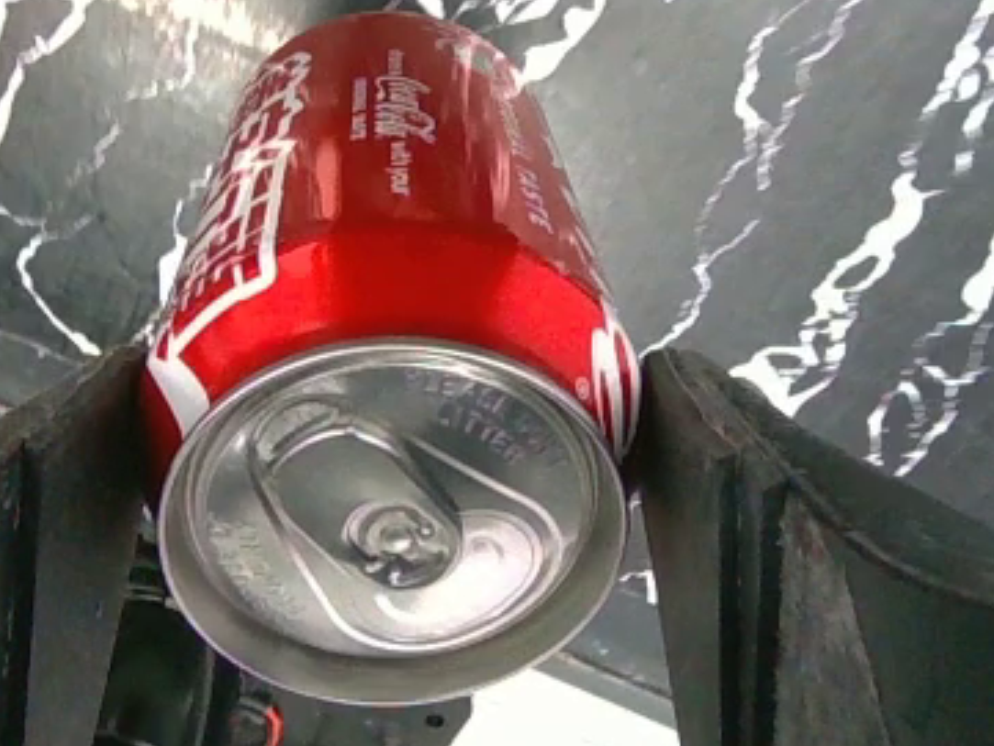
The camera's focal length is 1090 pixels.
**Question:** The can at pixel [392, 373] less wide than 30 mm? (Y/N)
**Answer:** N.

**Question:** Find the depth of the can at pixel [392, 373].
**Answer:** Approx. 4.6 in.

